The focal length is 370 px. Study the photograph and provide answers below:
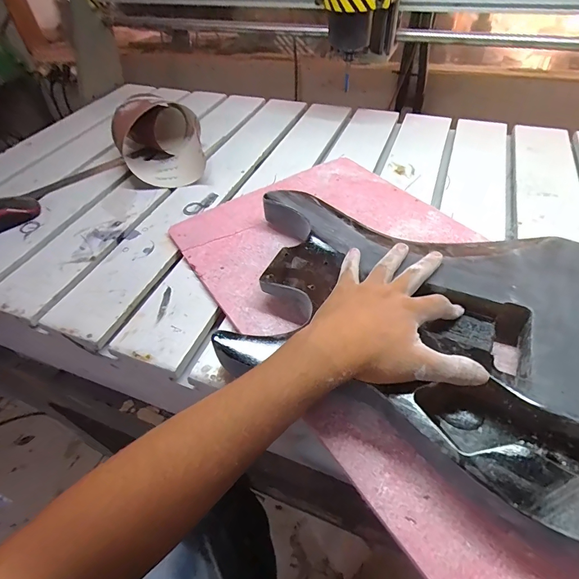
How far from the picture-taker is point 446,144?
26.67 inches

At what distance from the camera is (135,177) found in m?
0.622

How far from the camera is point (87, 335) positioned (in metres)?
0.410

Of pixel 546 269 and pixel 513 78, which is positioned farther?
pixel 513 78

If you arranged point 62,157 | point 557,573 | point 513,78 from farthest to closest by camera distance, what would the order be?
point 513,78 > point 62,157 > point 557,573

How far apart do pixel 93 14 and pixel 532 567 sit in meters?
1.135

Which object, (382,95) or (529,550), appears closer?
(529,550)

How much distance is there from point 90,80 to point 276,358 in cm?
91.0

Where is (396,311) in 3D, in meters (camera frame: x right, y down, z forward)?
(0.090, 0.019, 0.308)

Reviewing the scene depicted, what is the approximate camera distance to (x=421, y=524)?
271 millimetres

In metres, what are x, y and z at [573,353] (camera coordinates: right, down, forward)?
(0.243, 0.055, 0.312)

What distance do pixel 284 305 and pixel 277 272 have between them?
0.037 metres

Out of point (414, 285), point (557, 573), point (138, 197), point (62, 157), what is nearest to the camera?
point (557, 573)

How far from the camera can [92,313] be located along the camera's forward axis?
426mm

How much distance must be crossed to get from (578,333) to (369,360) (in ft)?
0.672

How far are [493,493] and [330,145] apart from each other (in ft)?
2.016

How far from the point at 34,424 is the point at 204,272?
3.646 ft

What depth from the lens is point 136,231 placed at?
530 millimetres

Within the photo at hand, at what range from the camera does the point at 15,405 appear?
118.5 cm

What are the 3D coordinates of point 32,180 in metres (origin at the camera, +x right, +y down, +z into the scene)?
(-0.502, -0.214, 0.714)

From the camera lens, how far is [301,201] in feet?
1.534

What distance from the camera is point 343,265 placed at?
1.247 ft

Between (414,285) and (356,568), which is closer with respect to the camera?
(414,285)
